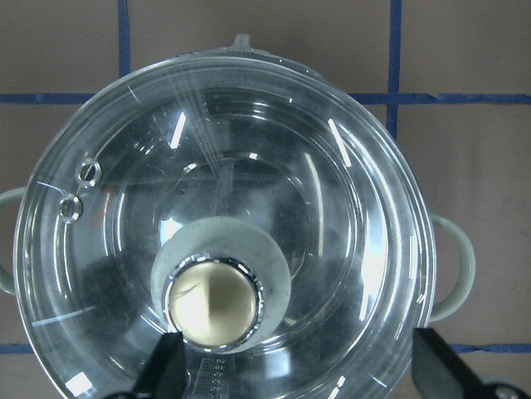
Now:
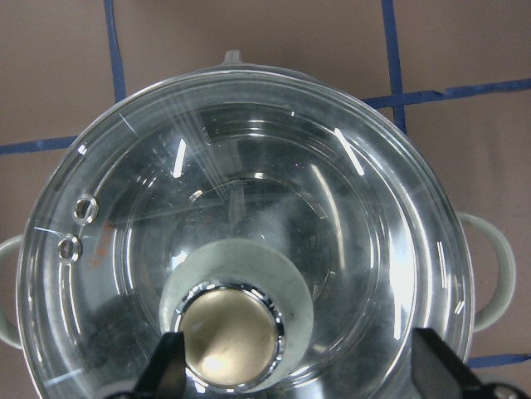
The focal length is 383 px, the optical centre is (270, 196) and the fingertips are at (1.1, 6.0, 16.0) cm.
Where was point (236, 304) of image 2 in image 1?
[224, 276]
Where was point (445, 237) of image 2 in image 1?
[417, 235]
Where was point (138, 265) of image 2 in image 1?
[128, 227]
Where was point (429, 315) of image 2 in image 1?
[393, 302]
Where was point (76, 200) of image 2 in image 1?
[80, 163]
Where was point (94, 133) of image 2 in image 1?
[102, 101]
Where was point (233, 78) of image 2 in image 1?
[241, 65]
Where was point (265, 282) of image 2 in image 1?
[251, 259]
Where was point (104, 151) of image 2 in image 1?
[109, 118]
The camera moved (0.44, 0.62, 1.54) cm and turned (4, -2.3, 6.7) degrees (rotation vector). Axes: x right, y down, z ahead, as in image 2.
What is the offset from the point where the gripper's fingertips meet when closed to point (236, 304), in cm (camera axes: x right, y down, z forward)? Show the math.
Same point in image 1: (224, 276)
Lens distortion: small
With the camera's turn undone = (224, 276) rotated by (-4, 2.3, -6.7) degrees = (250, 308)
Parallax in x = 250 - 236 = 14 px
Pixels from centre = 250 - 270 = -20 px
Depth = (focal length × move right - pixels from centre × move ahead) / parallax = (383 × 0.44 - (-20) × 1.54) / 14 = (168.52 - (-30.8)) / 14 = 199.32 / 14 = 14.2 cm
Right of the camera = (x - centre x) × depth / focal length = (236 - 270) × 14.2 / 383 = -1.3 cm
Down from the camera = (y - centre y) × depth / focal length = (304 - 196) × 14.2 / 383 = 4.0 cm
Offset = (right, down, depth) - fingertips = (-1.3, 4.0, 14.2) - (1.1, 6.0, 16.0) = (-2.4, -2.0, -1.8) cm
Is that point where the fingertips would close? no
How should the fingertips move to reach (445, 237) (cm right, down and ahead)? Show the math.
Same point in image 1: (417, 235)
Lens distortion: small
With the camera's turn undone = (417, 235) rotated by (-4, 2.3, -6.7) degrees = (441, 244)
Parallax in y = 244 - 237 = 7 px, too small to triangulate
Estimated depth ≈ 19.9 cm
Right of the camera = (x - centre x) × depth / focal length = (445 - 270) × 19.9 / 383 = 9.1 cm
Down from the camera = (y - centre y) × depth / focal length = (237 - 196) × 19.9 / 383 = 2.1 cm
Offset = (right, down, depth) - fingertips = (9.1, 2.1, 19.9) - (1.1, 6.0, 16.0) = (8.0, -3.9, 3.9) cm
Is that point where the fingertips would close? no
